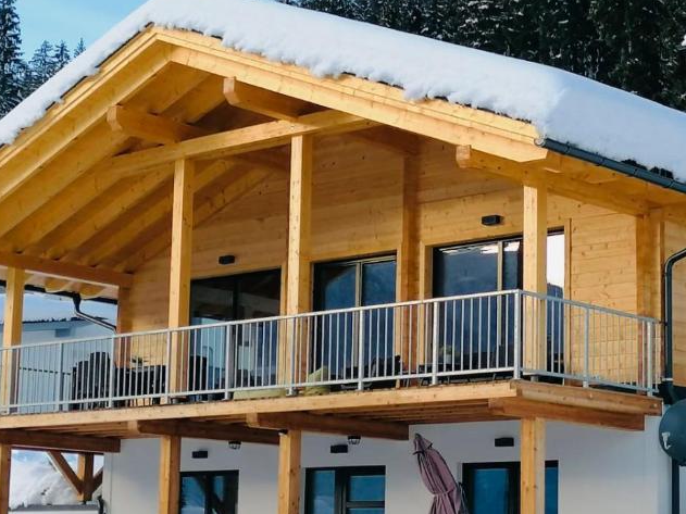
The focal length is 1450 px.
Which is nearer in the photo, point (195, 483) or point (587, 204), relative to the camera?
point (587, 204)

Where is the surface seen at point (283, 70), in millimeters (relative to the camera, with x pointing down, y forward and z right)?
(-1927, 15082, -614)

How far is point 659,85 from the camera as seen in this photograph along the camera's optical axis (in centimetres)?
4715

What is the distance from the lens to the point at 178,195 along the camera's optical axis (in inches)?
668

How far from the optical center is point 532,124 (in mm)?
12588

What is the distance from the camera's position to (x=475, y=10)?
164ft

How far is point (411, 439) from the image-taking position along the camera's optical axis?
1621 cm

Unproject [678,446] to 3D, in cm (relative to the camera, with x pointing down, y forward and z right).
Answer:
(182, 1383, 324)

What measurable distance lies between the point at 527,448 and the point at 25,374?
8.41 metres

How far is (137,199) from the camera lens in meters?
19.2

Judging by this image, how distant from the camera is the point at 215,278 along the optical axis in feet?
64.0

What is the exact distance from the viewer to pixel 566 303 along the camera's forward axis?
13.4 metres

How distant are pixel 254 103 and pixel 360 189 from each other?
88.6 inches

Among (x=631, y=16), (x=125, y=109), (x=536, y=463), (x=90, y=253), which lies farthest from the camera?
(x=631, y=16)

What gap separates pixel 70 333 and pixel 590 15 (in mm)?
21384

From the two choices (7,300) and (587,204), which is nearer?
(587,204)

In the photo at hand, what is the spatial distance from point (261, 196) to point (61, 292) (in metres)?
4.24

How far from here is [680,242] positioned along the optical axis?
49.8 feet

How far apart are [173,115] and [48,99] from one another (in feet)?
4.80

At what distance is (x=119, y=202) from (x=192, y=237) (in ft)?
3.51

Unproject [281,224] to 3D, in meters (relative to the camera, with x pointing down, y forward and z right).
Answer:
(-0.42, 18.67, -0.79)

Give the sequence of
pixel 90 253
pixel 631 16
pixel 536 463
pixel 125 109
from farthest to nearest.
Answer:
pixel 631 16 > pixel 90 253 > pixel 125 109 > pixel 536 463

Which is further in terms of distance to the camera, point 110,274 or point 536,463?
point 110,274
